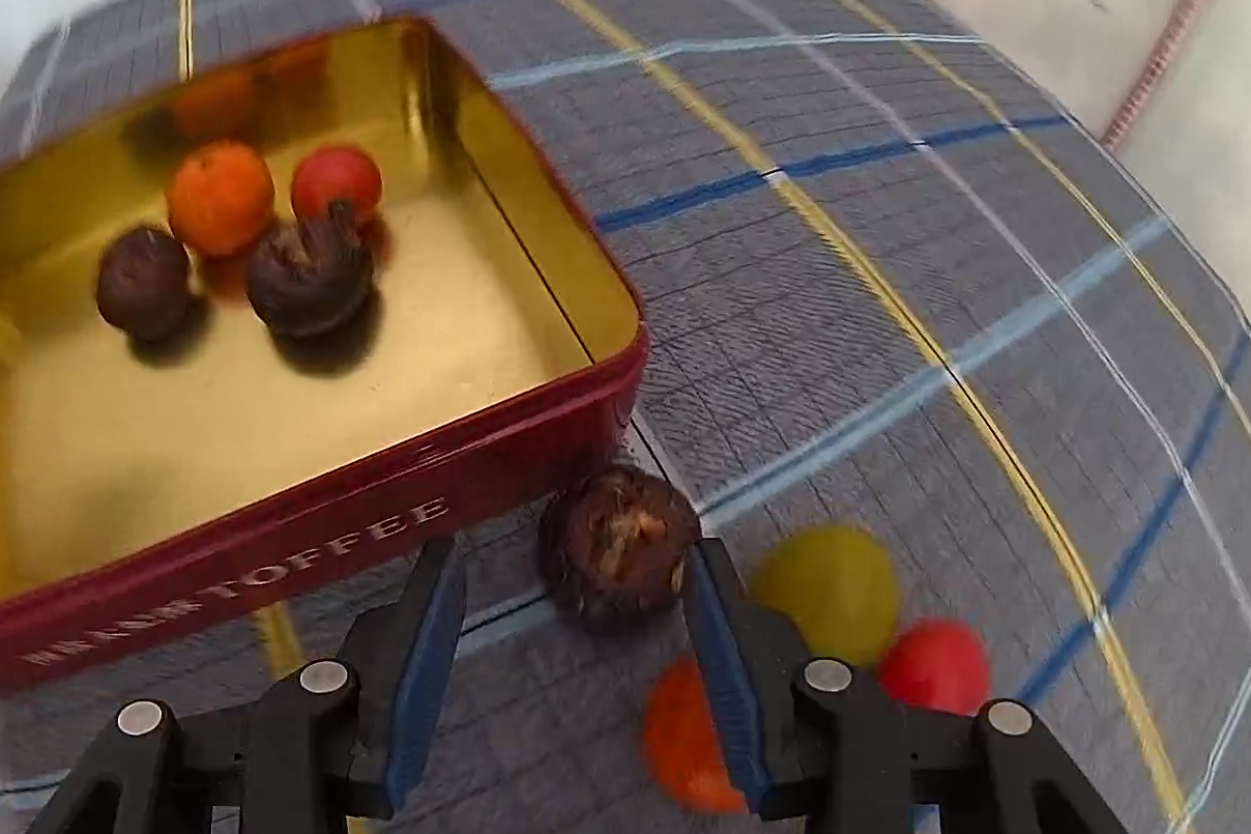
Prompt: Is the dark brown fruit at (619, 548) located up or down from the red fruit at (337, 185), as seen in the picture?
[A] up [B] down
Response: B

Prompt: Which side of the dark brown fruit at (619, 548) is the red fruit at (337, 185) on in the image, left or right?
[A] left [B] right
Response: A

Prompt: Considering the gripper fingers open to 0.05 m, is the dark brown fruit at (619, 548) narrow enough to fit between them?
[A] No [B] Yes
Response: B

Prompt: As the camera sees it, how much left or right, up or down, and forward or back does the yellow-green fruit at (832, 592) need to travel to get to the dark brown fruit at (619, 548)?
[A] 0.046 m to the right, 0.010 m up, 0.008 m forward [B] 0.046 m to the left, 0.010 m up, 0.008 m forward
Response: B

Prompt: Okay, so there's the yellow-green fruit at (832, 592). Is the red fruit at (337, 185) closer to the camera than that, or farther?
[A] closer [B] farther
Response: B

